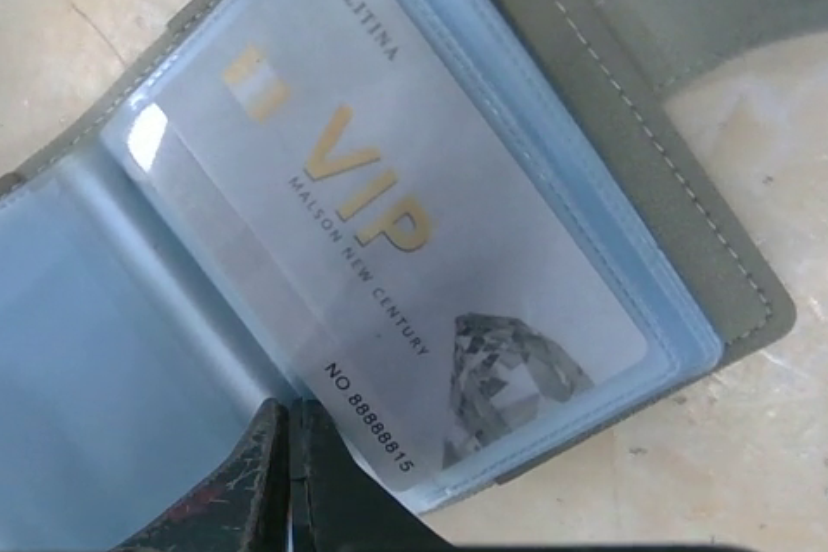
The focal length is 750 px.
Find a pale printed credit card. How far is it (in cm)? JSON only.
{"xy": [464, 340], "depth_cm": 13.0}
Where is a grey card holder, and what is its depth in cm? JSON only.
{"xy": [377, 210], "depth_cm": 12.9}
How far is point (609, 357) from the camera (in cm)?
12.4
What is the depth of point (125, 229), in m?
0.143
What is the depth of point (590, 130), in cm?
12.1
